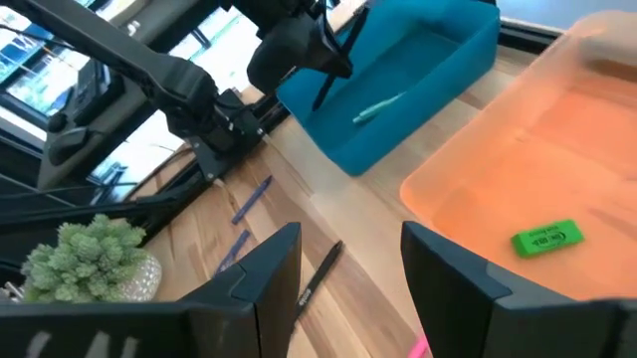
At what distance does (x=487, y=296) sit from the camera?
6.1 centimetres

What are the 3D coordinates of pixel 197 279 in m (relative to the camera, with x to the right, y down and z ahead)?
(-0.177, 0.139, 0.445)

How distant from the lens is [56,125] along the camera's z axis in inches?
35.06

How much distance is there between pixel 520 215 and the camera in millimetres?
297

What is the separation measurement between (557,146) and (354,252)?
23.0 centimetres

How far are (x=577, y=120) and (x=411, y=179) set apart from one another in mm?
186

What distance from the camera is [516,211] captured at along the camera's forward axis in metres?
0.301

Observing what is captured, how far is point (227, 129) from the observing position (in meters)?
0.519

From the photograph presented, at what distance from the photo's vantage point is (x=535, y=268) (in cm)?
26.8

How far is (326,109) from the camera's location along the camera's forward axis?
519 millimetres

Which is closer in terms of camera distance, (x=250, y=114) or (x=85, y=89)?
(x=250, y=114)

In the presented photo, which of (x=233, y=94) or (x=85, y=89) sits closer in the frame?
(x=233, y=94)

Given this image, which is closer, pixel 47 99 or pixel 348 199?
pixel 348 199

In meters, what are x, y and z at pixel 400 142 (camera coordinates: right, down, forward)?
(0.096, -0.047, 0.410)

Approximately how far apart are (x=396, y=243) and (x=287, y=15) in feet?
0.845

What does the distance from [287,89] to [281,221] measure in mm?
203

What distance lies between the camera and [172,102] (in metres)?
0.439

